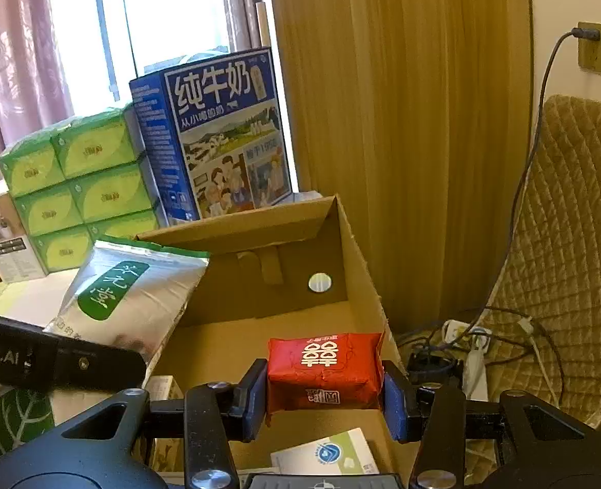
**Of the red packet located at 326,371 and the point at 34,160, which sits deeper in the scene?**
point at 34,160

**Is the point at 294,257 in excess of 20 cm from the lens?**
yes

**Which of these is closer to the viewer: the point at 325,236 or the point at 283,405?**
point at 283,405

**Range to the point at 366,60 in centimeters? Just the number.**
60.5

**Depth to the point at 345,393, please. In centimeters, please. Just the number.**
12.0

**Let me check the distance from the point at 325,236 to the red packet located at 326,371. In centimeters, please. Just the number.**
26.4

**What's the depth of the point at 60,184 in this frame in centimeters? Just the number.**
52.2

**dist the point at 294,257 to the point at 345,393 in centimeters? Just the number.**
27.6

